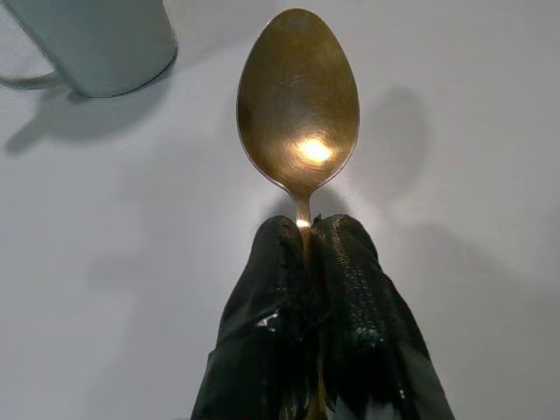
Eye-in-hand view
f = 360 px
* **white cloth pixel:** Not in the image
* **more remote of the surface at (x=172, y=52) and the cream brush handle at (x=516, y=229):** Not in view
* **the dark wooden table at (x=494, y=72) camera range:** Dark wooden table not found
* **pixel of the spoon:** (x=299, y=104)
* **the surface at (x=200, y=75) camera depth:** 208 mm
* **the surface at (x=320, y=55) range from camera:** 116 mm
